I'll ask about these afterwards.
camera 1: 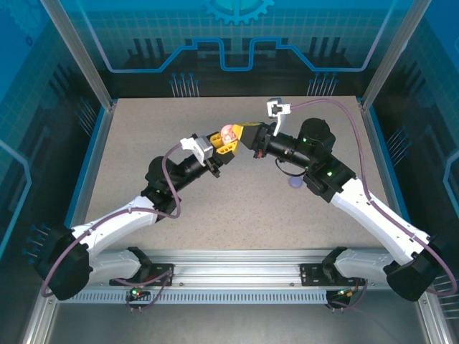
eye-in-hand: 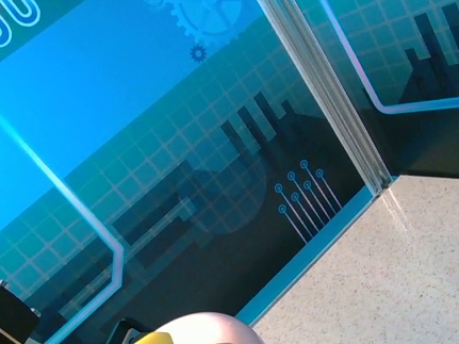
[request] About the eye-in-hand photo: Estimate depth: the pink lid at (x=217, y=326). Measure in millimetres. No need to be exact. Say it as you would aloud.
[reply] One hundred four millimetres.
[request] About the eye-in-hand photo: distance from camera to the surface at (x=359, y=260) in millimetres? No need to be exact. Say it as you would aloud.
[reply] Seven hundred twenty-eight millimetres.
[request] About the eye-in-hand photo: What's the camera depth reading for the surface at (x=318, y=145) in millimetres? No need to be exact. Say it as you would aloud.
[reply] Eight hundred seventy-two millimetres.
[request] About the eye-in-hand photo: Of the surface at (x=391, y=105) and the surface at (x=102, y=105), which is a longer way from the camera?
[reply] The surface at (x=391, y=105).
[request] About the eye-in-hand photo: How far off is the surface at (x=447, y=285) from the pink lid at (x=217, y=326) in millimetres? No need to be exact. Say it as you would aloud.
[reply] Five hundred eighty millimetres.
